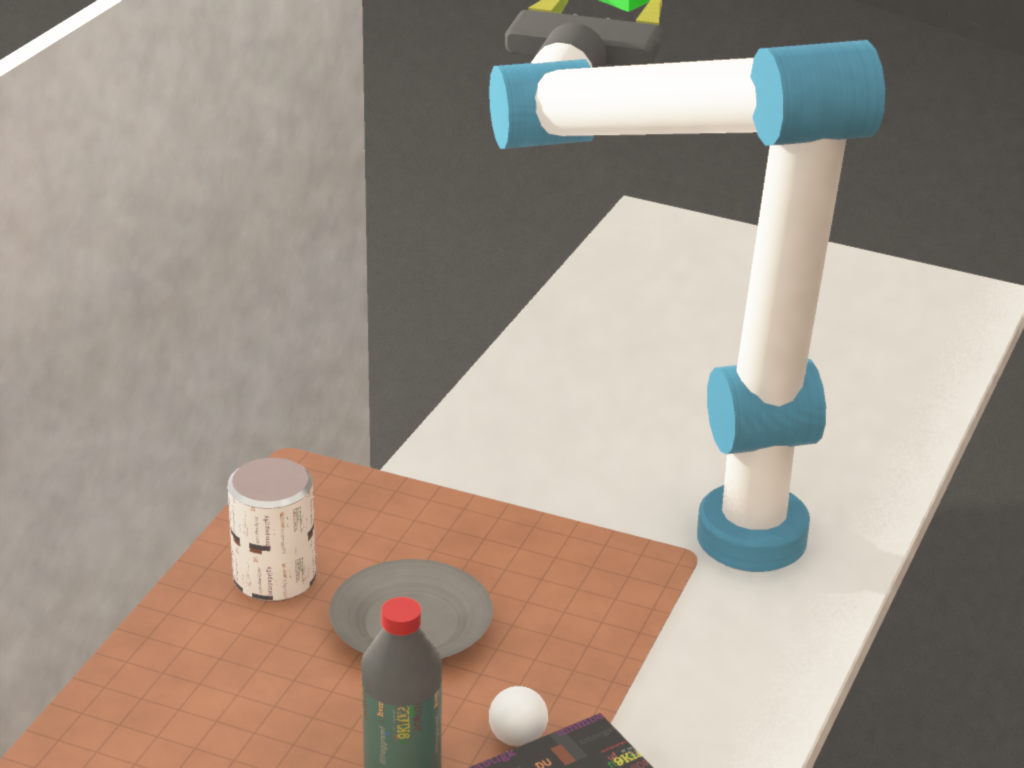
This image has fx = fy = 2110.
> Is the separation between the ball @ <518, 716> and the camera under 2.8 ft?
No.
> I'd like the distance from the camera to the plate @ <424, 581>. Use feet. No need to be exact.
6
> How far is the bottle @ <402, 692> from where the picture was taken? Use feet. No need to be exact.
5
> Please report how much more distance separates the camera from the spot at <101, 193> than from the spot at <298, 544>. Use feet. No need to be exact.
1
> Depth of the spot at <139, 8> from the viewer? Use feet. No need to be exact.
7
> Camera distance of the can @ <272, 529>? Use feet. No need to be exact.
6
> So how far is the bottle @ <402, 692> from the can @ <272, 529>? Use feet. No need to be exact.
1
